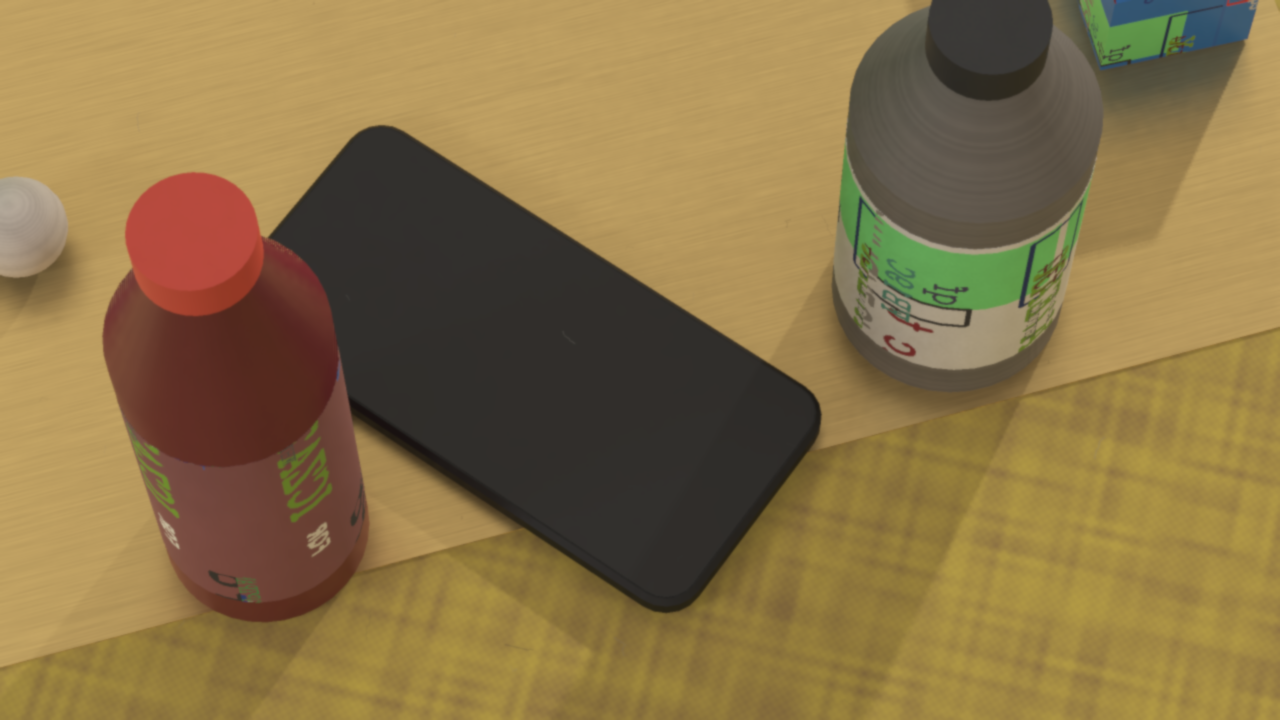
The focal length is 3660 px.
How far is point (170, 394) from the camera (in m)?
0.855
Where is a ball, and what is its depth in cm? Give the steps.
Pixel: (29, 227)
Edges: (34, 180), (34, 273)
Size in pixels = 273 - 180 = 93 px
Physical size ≈ 2.5 cm
Depth = focal length * physical size / size in pixels = 3660 * 2.5 / 93 = 98.4 cm
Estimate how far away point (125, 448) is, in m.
0.994
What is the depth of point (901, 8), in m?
1.051
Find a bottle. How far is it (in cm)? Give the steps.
Pixel: (963, 191)
Edges: (841, 181), (1085, 205)
Size in pixels = sqrt((1085 - 841)^2 + (205 - 181)^2) = 245 px
Physical size ≈ 6.3 cm
Depth = focal length * physical size / size in pixels = 3660 * 6.3 / 245 = 94.1 cm
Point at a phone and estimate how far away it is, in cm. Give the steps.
Pixel: (544, 371)
Edges: (291, 209), (757, 518)
Size in pixels = sqrt((757 - 291)^2 + (518 - 209)^2) = 559 px
Physical size ≈ 15.8 cm
Depth = focal length * physical size / size in pixels = 3660 * 15.8 / 559 = 103.4 cm
